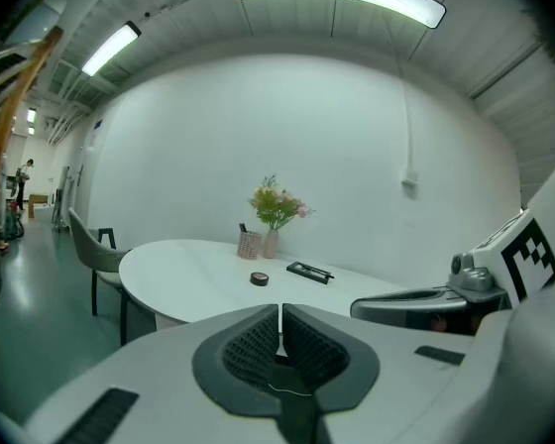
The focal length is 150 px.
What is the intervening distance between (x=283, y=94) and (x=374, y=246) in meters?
1.09

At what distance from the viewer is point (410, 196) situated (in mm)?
717

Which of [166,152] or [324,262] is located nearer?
[324,262]

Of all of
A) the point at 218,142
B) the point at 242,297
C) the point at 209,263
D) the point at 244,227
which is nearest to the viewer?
the point at 242,297

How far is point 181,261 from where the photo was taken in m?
0.40

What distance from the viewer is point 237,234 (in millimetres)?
836

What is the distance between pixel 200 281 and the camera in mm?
320

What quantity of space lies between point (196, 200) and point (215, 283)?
0.72 meters

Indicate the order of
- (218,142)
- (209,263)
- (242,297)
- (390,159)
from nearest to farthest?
(242,297) → (209,263) → (390,159) → (218,142)

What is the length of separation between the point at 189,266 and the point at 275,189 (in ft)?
1.43

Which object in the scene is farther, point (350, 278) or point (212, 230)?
point (212, 230)

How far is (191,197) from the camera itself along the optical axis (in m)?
0.89

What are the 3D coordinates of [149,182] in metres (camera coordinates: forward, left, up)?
(0.958, 1.005, 0.321)

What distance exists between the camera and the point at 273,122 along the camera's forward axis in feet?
2.71

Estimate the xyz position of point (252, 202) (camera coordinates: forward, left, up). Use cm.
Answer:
(66.5, 11.3, 8.7)

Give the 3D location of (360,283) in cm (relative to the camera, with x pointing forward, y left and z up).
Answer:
(56.4, -35.7, -26.4)

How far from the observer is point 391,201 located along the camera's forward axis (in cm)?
73.3

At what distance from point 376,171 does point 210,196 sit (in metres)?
0.98

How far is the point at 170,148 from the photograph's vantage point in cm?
93.4

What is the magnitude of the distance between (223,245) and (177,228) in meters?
0.46

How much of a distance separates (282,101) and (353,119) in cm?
45.1

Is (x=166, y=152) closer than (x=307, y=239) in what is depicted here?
No

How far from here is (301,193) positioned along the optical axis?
0.80 meters
